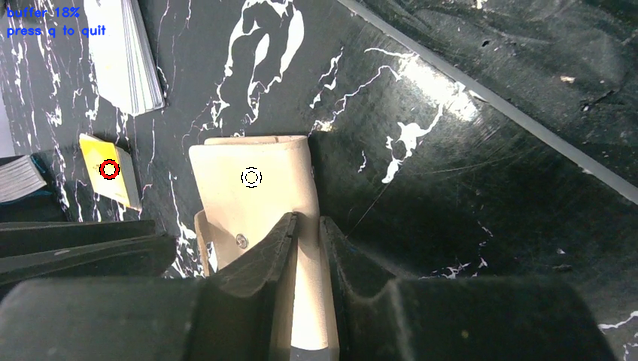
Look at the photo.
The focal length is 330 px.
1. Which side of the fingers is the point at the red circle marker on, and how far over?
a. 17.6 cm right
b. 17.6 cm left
b
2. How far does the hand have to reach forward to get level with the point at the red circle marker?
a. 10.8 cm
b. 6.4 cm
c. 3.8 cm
a
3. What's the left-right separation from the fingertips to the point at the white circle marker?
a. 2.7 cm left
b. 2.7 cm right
a
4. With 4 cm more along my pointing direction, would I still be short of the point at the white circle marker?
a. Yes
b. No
b
